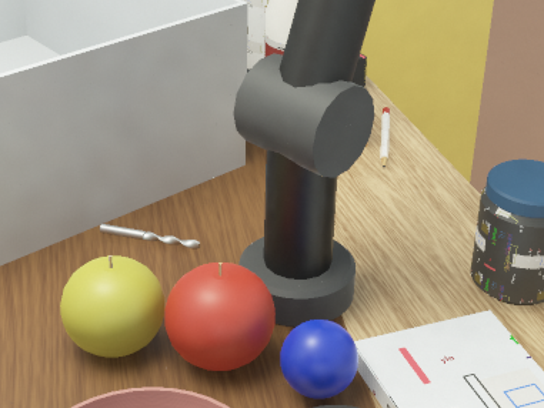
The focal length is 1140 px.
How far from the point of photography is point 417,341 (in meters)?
0.87

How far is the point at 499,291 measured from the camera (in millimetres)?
936

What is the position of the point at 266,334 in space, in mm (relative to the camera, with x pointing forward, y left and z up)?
(840, 4, -95)

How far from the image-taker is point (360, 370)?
862 mm

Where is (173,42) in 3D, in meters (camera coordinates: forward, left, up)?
(0.997, 0.086, 0.141)

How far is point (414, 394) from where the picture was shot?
2.690 feet

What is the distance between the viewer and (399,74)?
1892mm

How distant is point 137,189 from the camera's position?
3.419 ft

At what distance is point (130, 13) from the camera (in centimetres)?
118.1

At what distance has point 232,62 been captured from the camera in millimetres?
1055

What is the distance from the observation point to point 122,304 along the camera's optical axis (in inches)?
32.81
